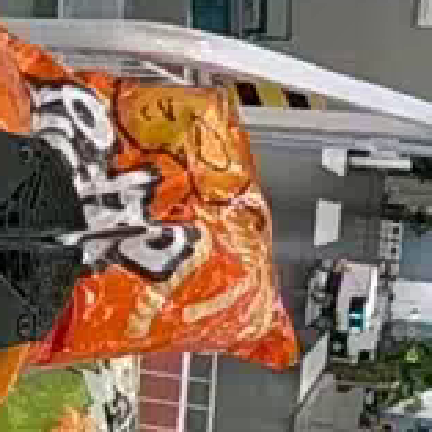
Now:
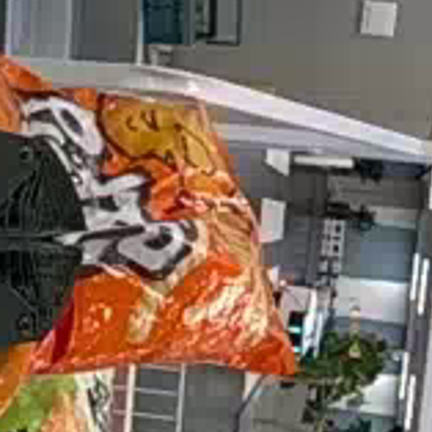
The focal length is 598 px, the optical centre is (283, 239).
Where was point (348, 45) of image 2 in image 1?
[404, 39]
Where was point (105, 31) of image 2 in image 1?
hidden
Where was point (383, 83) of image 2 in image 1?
out of view
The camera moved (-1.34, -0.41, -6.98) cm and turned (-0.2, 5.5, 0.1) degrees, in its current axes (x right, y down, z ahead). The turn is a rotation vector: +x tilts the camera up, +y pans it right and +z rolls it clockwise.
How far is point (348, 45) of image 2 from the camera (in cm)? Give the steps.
In image 1: (404, 39)
Lens distortion: small
With the camera's turn undone = (404, 39) rotated by (0.2, -5.5, -0.1) degrees = (345, 39)
Shift in y = 39 − 45 = -6 px, too small to triangulate
Depth by eye ≈ 220.0 cm
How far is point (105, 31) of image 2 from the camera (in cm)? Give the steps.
In image 1: hidden, so can't triangulate
Depth by eye ≈ 220.2 cm
